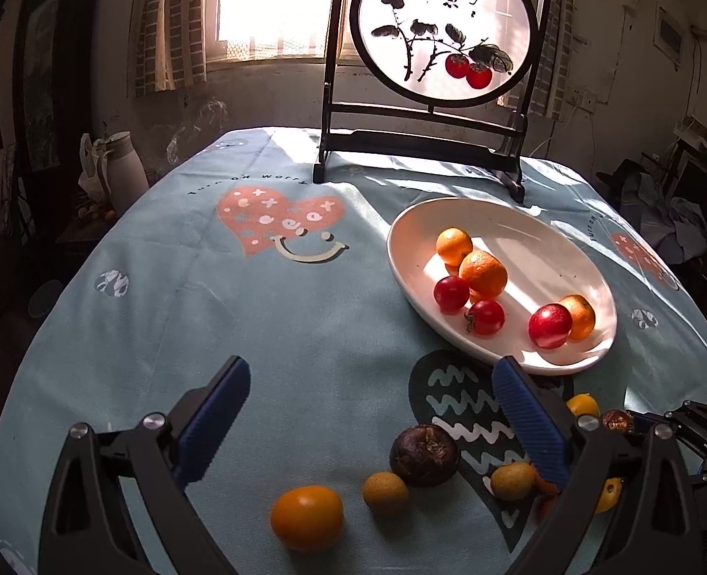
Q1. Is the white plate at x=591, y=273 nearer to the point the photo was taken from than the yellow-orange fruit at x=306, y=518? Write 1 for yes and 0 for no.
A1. 0

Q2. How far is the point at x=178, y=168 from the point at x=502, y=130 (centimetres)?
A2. 57.9cm.

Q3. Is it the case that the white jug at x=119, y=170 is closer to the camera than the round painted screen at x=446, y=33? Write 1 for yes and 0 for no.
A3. 0

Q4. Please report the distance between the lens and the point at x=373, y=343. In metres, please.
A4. 0.239m.

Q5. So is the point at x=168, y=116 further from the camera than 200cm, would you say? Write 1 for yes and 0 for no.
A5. 0

